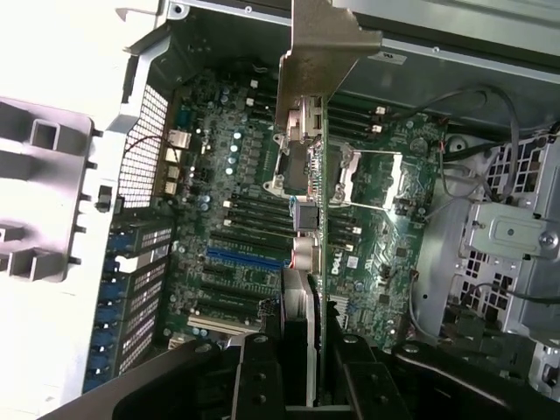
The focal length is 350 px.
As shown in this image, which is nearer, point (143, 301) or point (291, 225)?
point (143, 301)

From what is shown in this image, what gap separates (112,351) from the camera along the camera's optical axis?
0.30 metres

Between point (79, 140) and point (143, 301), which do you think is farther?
point (79, 140)

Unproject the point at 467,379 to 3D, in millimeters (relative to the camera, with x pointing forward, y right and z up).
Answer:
(89, 49, -43)

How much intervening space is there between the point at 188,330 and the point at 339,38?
14.89 inches

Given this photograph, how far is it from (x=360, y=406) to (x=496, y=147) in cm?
41.7

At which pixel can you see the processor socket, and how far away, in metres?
[351,171], 0.386 metres

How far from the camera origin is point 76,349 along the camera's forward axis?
255mm

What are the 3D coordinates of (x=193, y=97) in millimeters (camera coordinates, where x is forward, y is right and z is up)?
(388, -96, 132)

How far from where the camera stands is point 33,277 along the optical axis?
0.38m

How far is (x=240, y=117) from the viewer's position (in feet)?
1.29

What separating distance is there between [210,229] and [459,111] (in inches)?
11.98

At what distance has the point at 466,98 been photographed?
1.075 feet

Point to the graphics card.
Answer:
[307,298]

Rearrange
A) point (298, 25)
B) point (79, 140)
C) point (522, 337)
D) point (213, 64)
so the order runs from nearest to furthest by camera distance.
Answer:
1. point (298, 25)
2. point (522, 337)
3. point (213, 64)
4. point (79, 140)

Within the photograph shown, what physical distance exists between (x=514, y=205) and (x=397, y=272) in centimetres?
13.9

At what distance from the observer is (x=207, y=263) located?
0.40 meters

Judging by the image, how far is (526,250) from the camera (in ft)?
1.06

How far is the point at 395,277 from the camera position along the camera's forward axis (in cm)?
40.2
